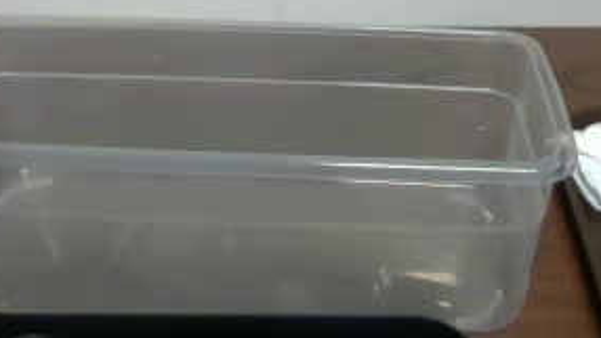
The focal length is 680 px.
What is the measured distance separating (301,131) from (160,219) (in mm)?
126

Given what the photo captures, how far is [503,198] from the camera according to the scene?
25.6 cm

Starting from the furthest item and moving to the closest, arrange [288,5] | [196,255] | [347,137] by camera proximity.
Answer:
[288,5]
[347,137]
[196,255]

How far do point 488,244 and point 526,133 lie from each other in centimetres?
6.9

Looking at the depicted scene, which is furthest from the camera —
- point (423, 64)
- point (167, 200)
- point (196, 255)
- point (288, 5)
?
point (288, 5)

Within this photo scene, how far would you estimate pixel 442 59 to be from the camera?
0.355m

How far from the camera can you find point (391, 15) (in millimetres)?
602

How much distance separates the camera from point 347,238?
284 mm

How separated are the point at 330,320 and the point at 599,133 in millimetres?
211

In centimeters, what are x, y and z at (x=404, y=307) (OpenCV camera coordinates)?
(4.7, 6.2, 30.7)

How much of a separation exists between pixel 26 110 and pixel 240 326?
220mm

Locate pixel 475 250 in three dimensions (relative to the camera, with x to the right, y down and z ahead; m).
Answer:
(0.073, 0.034, 0.278)

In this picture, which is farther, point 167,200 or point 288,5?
point 288,5

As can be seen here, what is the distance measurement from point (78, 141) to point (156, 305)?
0.449 ft

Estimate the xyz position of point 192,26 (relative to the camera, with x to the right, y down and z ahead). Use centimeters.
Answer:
(-5.7, -7.8, 37.8)

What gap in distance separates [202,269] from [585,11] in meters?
0.446

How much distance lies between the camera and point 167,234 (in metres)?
0.296

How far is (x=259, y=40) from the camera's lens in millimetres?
373

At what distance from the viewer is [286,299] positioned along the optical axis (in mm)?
315

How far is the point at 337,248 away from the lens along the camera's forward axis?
0.289 metres

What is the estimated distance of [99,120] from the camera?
411 millimetres

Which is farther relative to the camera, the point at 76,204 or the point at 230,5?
the point at 230,5

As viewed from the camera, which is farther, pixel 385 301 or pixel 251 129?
pixel 251 129
